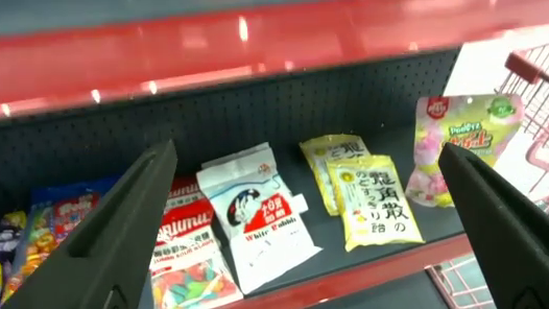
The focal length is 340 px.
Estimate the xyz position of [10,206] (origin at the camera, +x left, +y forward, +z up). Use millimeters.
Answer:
(466, 611, -92)

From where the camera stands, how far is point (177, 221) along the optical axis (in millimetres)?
543

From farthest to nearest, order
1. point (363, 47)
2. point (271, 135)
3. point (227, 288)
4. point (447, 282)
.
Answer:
point (447, 282)
point (271, 135)
point (227, 288)
point (363, 47)

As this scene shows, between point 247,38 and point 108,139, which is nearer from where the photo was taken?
point 247,38

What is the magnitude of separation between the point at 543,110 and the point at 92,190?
2.652 ft

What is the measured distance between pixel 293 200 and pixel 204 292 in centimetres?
20.5

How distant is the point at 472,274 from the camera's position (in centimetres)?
99.5

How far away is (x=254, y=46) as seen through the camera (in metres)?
0.220

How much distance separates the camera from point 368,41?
9.25 inches

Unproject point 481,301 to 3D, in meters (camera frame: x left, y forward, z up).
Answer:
(-0.579, 0.912, -0.410)

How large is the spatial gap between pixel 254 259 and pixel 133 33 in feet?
1.311

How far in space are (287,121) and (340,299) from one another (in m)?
0.523

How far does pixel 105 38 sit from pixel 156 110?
0.403m

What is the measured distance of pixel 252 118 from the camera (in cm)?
65.4

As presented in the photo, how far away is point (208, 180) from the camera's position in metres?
0.590

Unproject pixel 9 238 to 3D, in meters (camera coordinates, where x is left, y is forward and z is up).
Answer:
(0.434, 0.565, -0.139)

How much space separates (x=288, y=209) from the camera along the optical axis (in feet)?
1.857

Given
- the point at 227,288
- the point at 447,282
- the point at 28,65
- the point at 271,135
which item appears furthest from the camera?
the point at 447,282

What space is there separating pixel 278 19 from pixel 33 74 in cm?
14.5

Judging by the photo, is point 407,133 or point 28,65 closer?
point 28,65

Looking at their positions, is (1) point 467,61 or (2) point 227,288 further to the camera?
(1) point 467,61

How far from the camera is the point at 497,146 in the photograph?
552mm

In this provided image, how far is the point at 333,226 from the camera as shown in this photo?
58.6cm
